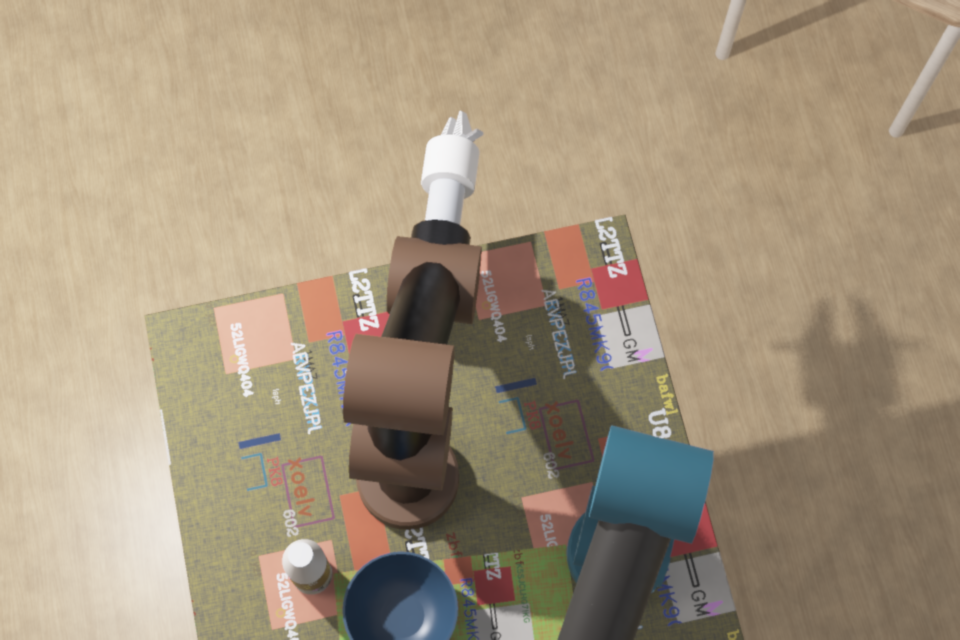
> Depth to the surface at (456, 479), please.
1) 2.03 meters
2) 1.01 meters
1
> which is deeper the surface at (1, 260) or the bowl near (400, 600)
1) the surface at (1, 260)
2) the bowl near (400, 600)
1
> what is distance of the surface at (429, 218) to the camera
1) 3.03 meters
2) 2.05 meters
3) 4.50 meters
2
> Judging by depth only, is the surface at (95, 298) nearer to the viewer than the bottle near (307, 566)?
1) No
2) Yes
1
> Quick one: depth of the surface at (471, 307)?
1) 4.31 meters
2) 0.91 meters
3) 1.98 meters
3
> What is the Euclidean distance between the bottle near (307, 566) and the bowl near (400, 600)?
1) 0.10 meters
2) 0.06 meters
3) 0.17 meters
3
> What's the camera's distance to the surface at (437, 200)?
1) 2.05 meters
2) 4.24 meters
1
> Report the depth value at the surface at (282, 84).
1) 2.12 meters
2) 3.10 meters
2
